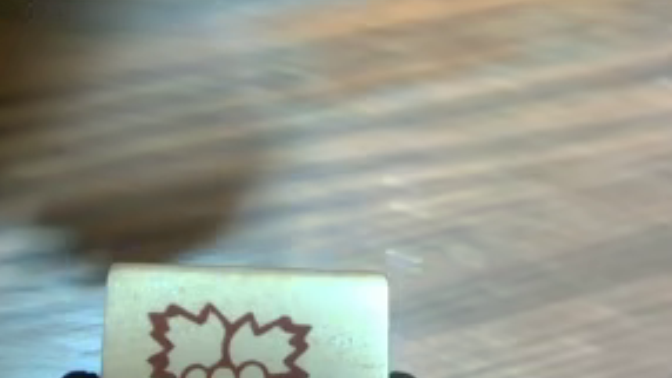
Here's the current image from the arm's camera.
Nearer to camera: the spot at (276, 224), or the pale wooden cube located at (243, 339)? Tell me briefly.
The pale wooden cube located at (243, 339) is closer.
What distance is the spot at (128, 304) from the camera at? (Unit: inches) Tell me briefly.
Looks like 3.3 in.
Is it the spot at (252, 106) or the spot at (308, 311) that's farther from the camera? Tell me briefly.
The farther one is the spot at (252, 106).
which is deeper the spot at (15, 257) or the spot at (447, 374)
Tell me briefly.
That would be the spot at (447, 374).
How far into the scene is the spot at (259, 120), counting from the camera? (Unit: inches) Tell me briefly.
I'd estimate 4.6 in.
